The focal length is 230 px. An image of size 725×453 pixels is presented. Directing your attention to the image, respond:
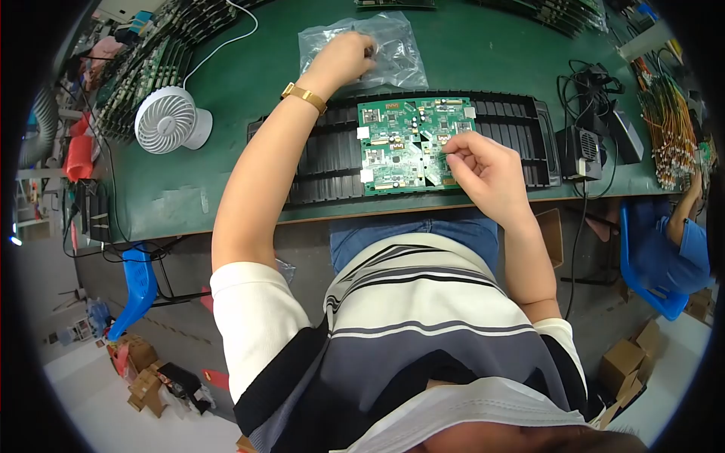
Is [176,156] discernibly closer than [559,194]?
No

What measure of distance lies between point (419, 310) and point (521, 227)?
142 mm

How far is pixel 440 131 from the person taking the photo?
25.5 centimetres

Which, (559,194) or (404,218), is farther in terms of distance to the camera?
(404,218)

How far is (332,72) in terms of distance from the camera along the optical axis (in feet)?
0.701

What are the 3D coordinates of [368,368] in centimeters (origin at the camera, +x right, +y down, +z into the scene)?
(-0.3, 13.4, 18.6)

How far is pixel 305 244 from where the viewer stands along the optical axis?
3.528 ft

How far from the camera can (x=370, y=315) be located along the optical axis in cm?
24.4

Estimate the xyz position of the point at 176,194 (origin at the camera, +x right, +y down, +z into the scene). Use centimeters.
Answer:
(-39.4, -6.0, 34.4)

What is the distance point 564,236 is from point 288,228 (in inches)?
55.37

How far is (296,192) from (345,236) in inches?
7.16

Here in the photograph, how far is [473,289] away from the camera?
264mm

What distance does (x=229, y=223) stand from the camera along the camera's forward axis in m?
0.201

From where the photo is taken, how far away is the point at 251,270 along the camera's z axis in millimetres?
192

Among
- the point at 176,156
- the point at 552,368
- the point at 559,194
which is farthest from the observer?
the point at 176,156

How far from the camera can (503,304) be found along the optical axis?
9.68 inches

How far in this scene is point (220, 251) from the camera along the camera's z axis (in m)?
0.200

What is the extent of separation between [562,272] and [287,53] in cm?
147.5

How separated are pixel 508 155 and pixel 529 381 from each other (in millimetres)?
229

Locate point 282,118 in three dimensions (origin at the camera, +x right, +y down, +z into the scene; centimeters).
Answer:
(-8.8, -10.6, 20.2)

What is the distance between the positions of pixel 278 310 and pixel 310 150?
21.7cm

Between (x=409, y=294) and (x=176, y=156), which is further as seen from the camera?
(x=176, y=156)

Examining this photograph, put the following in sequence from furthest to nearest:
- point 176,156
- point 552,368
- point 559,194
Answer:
point 176,156, point 559,194, point 552,368
